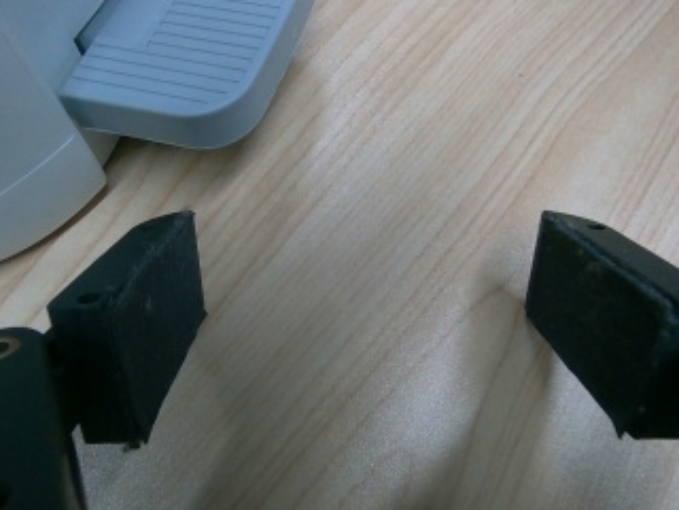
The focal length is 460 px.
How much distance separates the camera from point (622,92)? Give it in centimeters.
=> about 13.4 cm
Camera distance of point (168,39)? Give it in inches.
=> about 3.8 in
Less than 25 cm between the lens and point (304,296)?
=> yes
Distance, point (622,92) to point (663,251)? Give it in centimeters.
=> about 5.2 cm
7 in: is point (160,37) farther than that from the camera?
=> no
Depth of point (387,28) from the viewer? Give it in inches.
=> about 5.6 in
